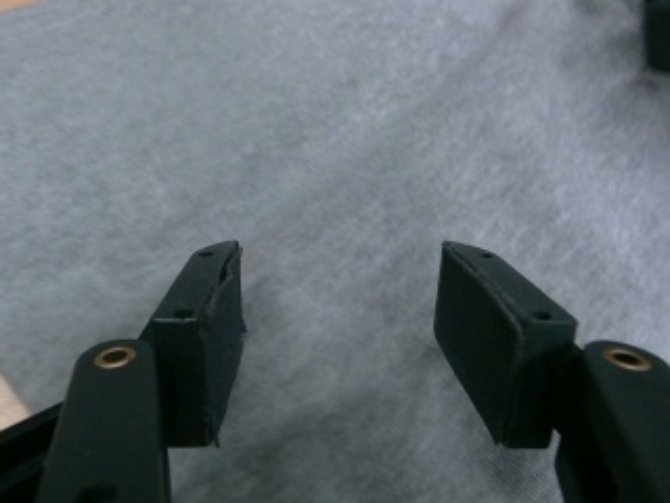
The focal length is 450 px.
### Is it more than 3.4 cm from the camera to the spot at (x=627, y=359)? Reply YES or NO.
YES

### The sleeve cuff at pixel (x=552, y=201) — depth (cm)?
The camera can't see the sleeve cuff from here.

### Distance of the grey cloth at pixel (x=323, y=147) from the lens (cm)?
About 14.2 cm.

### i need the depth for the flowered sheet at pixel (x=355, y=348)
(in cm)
The camera can't see the flowered sheet from here.

